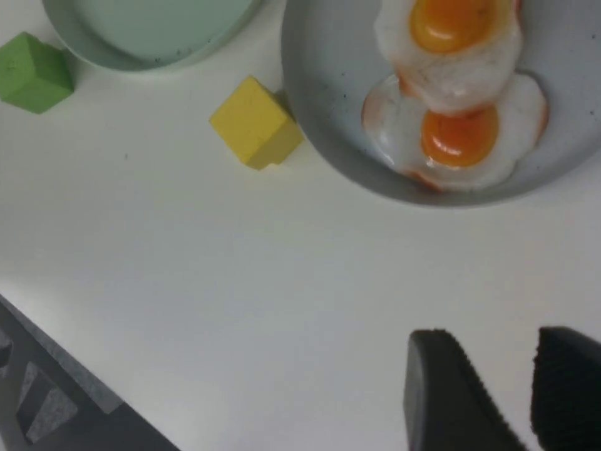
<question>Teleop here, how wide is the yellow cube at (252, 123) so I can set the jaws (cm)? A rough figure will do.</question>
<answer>5 cm</answer>
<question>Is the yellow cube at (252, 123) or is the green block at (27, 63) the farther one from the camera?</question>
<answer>the green block</answer>
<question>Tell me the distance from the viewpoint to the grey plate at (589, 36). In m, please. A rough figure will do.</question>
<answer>0.28 m</answer>
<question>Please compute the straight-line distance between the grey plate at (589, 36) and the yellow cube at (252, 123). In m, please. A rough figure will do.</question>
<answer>0.17 m</answer>
